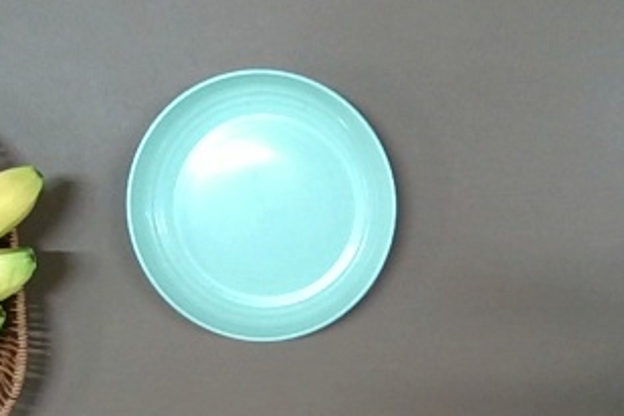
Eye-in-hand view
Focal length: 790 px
Teleop here, how wide is the mint-green plate located at [263, 186] so I can set the jaws?
Options: 64.9 centimeters | 35.7 centimeters | 19.6 centimeters
Answer: 19.6 centimeters
